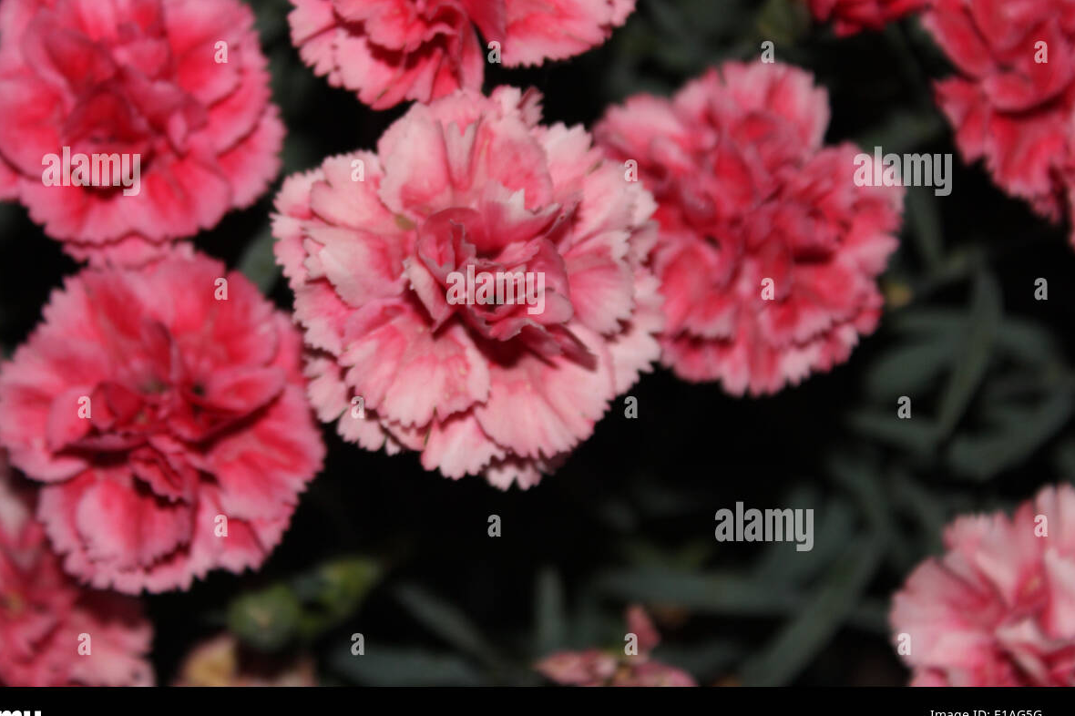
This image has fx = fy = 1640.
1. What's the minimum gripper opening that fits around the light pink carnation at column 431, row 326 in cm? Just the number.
5.1
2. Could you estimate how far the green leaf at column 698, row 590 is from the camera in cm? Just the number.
28.5
